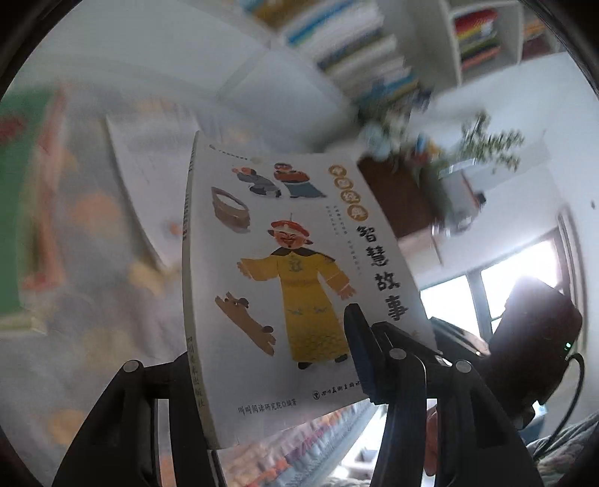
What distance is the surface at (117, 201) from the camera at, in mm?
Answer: Roughly 180 millimeters.
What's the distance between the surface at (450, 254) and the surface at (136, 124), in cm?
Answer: My estimate is 208.8 centimeters.
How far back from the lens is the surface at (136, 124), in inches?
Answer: 8.7 inches or so.
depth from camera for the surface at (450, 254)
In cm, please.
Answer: Its depth is about 164.5 centimeters.
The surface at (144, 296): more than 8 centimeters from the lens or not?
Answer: yes
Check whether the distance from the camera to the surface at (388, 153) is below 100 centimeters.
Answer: yes
